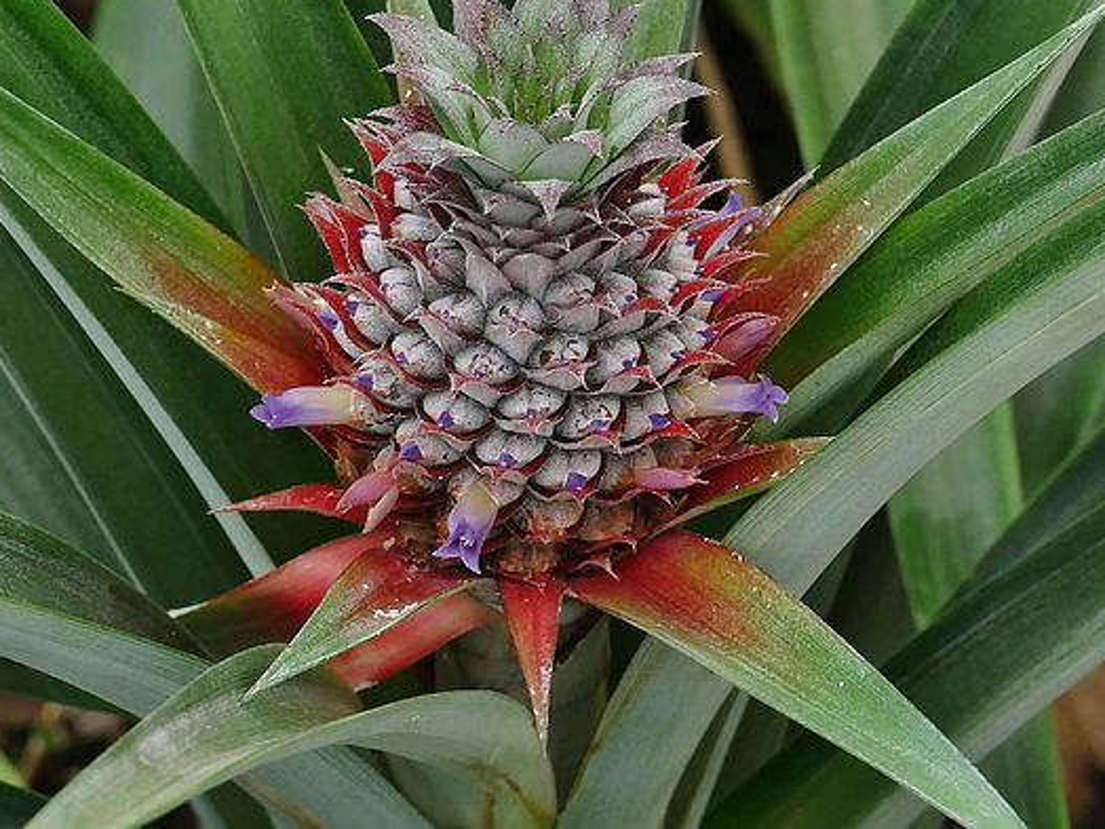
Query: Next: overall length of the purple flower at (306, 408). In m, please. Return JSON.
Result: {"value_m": 0.02}
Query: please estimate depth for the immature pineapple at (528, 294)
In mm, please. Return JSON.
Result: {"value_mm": 534}
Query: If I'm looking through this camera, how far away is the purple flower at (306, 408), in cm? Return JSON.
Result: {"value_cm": 53}
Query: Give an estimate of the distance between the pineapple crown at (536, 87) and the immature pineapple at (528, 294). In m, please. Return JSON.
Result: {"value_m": 0.04}
